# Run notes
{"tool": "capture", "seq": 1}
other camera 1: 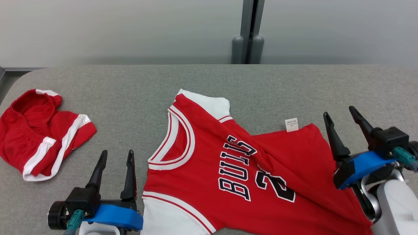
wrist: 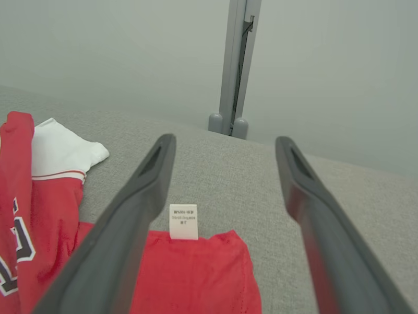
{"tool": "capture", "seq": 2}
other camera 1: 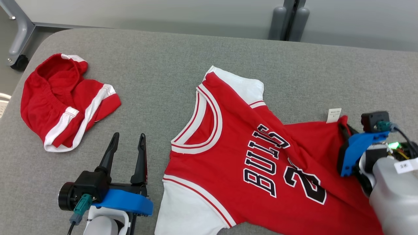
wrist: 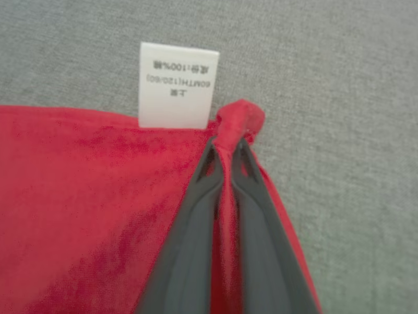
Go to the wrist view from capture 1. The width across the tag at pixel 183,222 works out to 25 millimeters.
